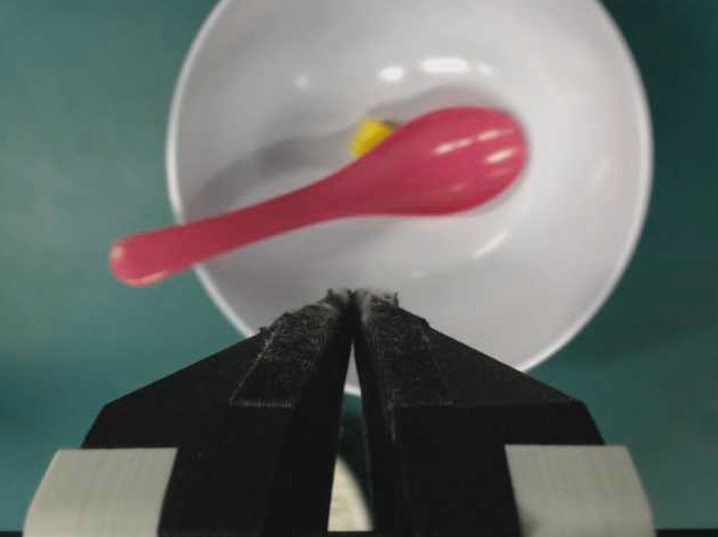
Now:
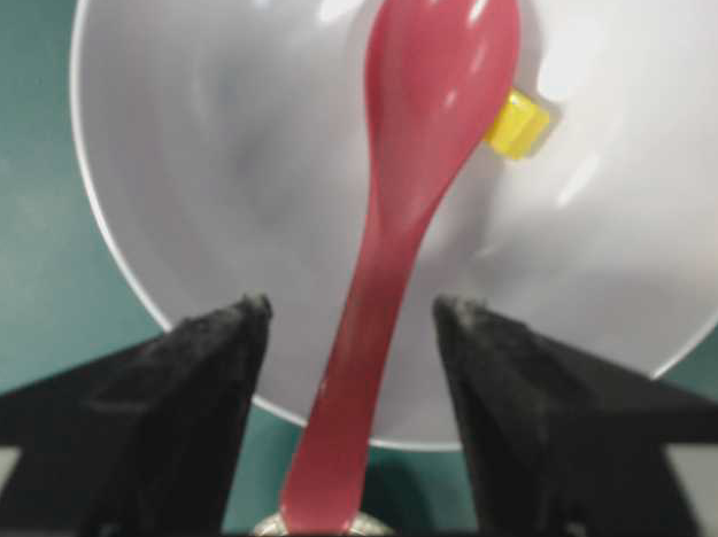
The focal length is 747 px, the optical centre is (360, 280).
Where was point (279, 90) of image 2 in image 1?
[315, 133]
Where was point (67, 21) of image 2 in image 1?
[180, 54]
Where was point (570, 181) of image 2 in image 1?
[504, 238]
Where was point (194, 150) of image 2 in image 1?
[246, 165]
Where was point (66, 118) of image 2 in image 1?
[165, 122]
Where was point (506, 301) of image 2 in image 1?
[439, 312]
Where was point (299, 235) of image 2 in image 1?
[307, 237]
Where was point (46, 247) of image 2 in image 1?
[133, 209]
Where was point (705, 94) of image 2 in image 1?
[591, 198]
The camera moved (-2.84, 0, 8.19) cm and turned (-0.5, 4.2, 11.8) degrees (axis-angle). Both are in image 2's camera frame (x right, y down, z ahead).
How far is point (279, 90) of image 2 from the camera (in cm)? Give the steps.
In image 1: (315, 133)
Lens distortion: small
Without the rotation = (315, 133) rotated by (0.5, -4.2, -11.8) degrees = (230, 143)
Parallax in y = 143 - 90 = 53 px
Pixels from centre = 143 - 280 = -137 px
Depth = (focal length * move down - pixels from centre * move ahead) / parallax = (747 * 0 - (-137) * 8.19) / 53 = (0 - (-1122.03)) / 53 = 1122.03 / 53 = 21.2 cm
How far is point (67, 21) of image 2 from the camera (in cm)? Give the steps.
In image 1: (180, 54)
Lens distortion: small
Without the rotation = (180, 54) rotated by (0.5, -4.2, -11.8) degrees = (76, 90)
Parallax in y = 90 - 21 = 69 px
Pixels from centre = 90 - 280 = -190 px
Depth = (focal length * move down - pixels from centre * move ahead) / parallax = (747 * 0 - (-190) * 8.19) / 69 = (0 - (-1556.1)) / 69 = 1556.1 / 69 = 22.6 cm
